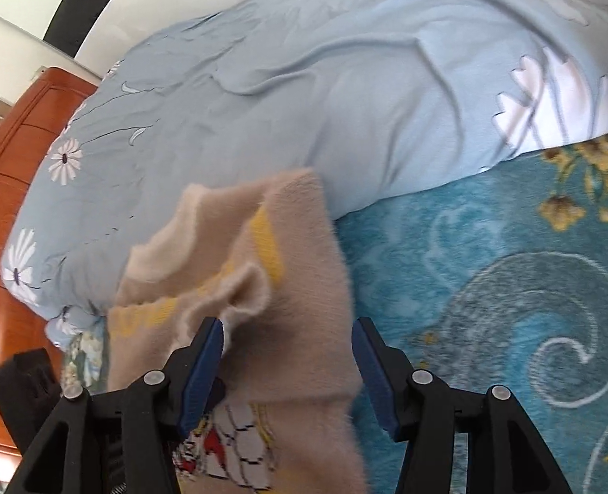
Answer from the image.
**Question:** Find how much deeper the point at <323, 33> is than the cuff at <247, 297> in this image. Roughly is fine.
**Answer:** Roughly 10 cm farther from the camera.

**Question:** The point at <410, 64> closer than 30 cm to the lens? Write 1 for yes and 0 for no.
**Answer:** 1

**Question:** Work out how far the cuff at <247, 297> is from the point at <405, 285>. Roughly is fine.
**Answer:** It's about 10 cm.

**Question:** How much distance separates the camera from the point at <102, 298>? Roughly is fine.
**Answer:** Close to 37 cm.

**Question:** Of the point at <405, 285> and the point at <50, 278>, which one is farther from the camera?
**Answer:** The point at <50, 278> is the farther one.

